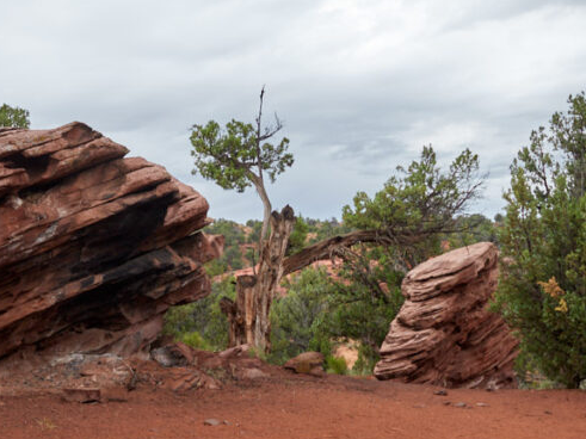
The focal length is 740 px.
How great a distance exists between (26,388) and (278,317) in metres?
19.8

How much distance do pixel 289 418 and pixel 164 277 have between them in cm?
554

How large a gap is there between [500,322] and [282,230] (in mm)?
6863

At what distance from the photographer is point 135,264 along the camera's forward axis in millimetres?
15781

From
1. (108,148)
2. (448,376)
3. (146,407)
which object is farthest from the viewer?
(448,376)

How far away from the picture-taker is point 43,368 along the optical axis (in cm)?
1461

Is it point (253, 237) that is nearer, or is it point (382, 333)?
point (382, 333)

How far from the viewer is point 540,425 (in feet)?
41.4

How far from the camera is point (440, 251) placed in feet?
86.0

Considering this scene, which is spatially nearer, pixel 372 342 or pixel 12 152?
pixel 12 152

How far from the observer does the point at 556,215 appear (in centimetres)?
1701

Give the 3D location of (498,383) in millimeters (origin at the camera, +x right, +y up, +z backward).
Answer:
(5929, -4841, -22638)

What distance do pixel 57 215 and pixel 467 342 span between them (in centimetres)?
1280

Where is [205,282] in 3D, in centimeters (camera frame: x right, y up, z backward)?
(-214, -153, -1792)

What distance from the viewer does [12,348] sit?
14.6 m

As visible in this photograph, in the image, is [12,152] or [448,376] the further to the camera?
[448,376]

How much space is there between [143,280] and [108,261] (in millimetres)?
1173

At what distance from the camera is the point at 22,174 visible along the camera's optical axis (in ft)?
43.3

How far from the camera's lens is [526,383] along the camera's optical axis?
24.8 meters

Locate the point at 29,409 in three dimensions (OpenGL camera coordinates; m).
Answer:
(-4.23, -3.06, -11.32)

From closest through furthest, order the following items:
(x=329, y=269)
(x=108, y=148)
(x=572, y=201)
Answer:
(x=108, y=148), (x=572, y=201), (x=329, y=269)

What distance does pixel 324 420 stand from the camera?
12.2m

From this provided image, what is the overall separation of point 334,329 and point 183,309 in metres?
6.05
